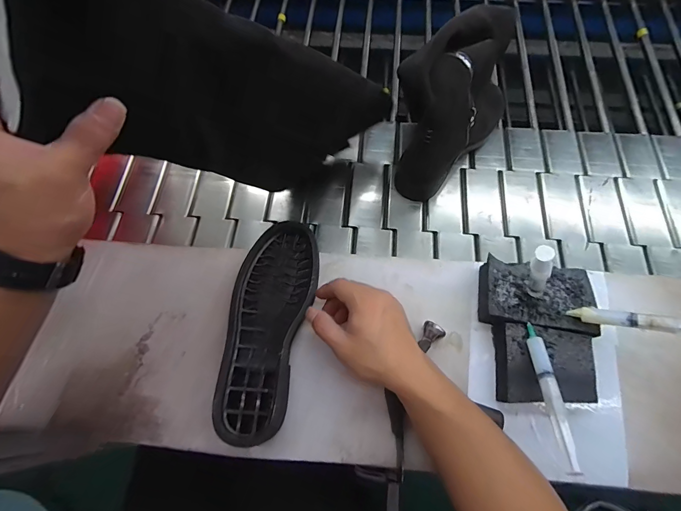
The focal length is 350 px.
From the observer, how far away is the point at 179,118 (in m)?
0.300

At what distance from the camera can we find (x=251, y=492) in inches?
19.29

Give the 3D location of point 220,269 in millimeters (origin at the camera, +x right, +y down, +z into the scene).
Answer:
(-163, 19, 477)

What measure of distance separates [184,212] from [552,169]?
62.4 cm

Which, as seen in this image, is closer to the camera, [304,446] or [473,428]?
[473,428]

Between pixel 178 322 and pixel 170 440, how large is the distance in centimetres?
13.6

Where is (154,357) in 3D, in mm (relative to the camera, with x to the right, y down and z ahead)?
(-232, 128, 439)

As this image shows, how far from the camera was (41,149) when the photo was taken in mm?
221

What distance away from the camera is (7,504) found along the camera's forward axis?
0.981m

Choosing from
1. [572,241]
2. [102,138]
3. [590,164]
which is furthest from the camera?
[590,164]

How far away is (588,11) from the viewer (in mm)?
776

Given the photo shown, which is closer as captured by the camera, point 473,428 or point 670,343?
point 473,428

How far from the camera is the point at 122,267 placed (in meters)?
0.483

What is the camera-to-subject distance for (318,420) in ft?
1.355

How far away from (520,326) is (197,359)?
39.6cm

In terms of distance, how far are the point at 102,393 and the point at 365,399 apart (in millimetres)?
313

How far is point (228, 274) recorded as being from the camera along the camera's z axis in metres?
0.479

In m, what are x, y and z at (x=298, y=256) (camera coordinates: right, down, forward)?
(-0.057, 0.001, 0.481)

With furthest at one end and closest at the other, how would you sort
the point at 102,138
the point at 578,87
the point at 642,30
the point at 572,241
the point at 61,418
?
the point at 578,87, the point at 642,30, the point at 572,241, the point at 61,418, the point at 102,138

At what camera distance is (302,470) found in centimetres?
50.7

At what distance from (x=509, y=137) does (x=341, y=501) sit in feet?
2.130

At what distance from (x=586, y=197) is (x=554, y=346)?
1.015 ft

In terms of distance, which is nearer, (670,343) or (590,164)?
(670,343)
